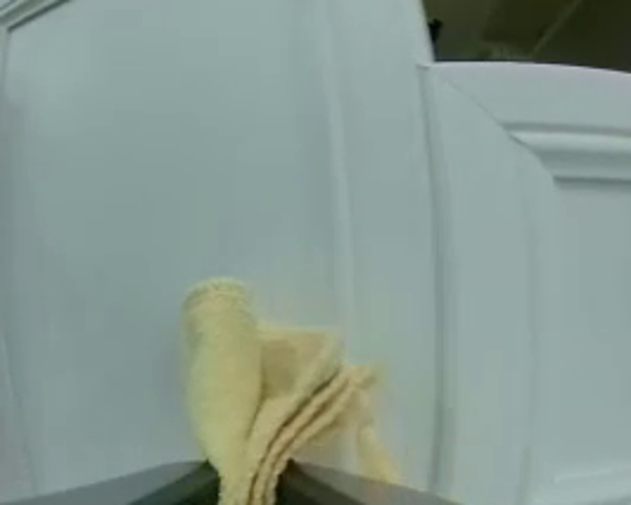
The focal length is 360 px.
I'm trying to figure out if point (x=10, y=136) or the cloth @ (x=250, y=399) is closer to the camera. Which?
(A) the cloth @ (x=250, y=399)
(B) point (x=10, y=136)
A
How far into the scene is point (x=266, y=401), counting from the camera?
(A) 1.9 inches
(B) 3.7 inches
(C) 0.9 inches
B
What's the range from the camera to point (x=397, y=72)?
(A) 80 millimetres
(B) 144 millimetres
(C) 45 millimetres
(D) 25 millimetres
B
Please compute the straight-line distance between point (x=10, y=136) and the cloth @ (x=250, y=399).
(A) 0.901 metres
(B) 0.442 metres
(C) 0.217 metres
C
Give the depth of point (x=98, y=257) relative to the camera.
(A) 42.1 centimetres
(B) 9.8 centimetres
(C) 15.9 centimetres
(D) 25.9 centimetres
C
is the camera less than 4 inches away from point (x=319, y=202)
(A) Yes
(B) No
B
